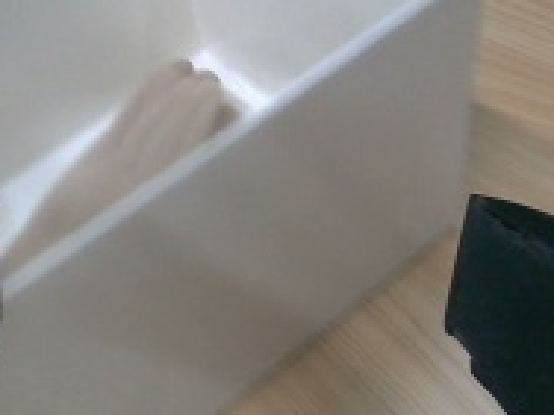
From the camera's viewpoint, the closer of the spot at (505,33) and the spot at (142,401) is the spot at (142,401).
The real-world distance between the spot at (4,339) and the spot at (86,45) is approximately 24.8 centimetres.
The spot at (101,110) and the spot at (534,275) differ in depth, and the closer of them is the spot at (534,275).
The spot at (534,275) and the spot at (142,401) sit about 17.7 centimetres from each other.
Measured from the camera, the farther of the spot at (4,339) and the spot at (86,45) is the spot at (86,45).
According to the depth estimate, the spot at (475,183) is 33.8 centimetres from the camera.
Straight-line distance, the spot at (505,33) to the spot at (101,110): 24.7 centimetres.
